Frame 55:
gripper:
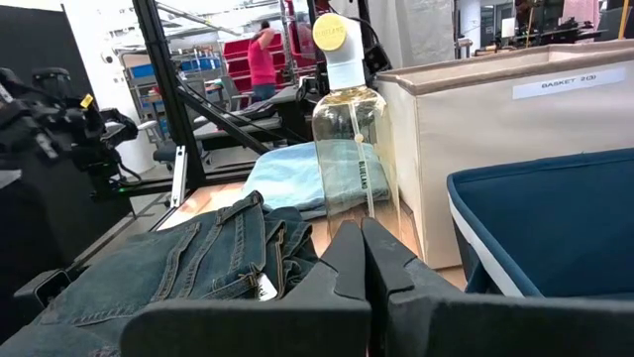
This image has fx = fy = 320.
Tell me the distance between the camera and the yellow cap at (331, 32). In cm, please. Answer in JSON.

{"estimate_cm": 26.4}

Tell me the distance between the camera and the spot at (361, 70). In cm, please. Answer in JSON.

{"estimate_cm": 28.8}

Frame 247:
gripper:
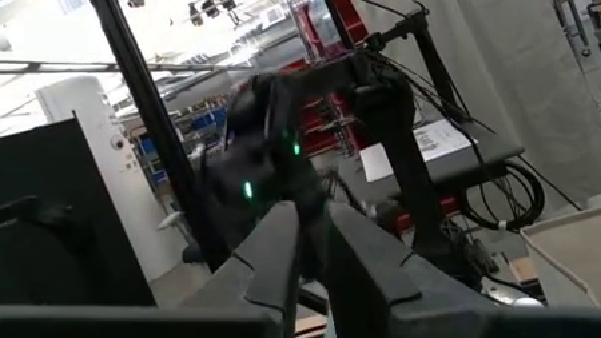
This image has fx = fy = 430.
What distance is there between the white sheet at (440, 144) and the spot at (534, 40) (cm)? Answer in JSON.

{"estimate_cm": 138.6}

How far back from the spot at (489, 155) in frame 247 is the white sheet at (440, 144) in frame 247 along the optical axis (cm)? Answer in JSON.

{"estimate_cm": 18.3}

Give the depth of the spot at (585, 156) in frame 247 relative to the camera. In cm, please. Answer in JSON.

{"estimate_cm": 229.8}

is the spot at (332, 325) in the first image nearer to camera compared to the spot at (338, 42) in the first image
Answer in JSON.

{"estimate": true}

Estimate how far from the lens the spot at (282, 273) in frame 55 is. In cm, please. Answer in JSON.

{"estimate_cm": 32.5}

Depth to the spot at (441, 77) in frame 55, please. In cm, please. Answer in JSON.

{"estimate_cm": 55.7}

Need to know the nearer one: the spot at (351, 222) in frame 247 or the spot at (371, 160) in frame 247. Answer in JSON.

{"estimate": "spot at (351, 222) in frame 247"}

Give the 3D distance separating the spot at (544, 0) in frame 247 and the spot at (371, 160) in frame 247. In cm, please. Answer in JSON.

{"estimate_cm": 150.4}

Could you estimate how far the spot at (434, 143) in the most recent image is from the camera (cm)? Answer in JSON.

{"estimate_cm": 126.0}

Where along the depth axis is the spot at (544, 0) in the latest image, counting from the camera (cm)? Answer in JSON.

{"estimate_cm": 220.6}

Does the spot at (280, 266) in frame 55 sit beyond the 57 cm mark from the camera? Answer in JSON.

{"estimate": false}

